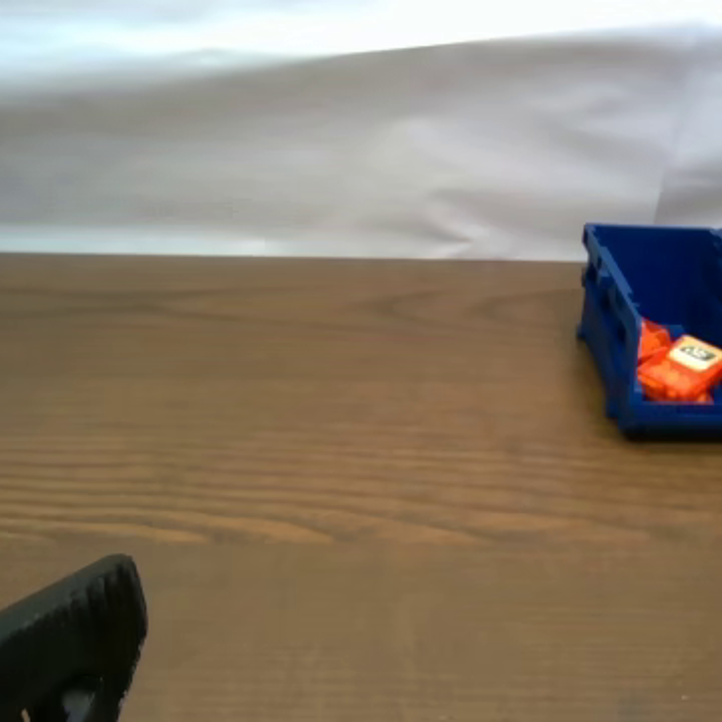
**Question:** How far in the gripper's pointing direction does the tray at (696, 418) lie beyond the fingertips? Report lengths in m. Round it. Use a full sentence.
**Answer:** The gripper's remaining advance to be level with the tray at (696, 418) is 0.26m.

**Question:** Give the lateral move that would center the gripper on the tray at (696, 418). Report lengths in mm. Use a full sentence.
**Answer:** The lateral move that lines the hand up with the tray at (696, 418) is 130mm right.

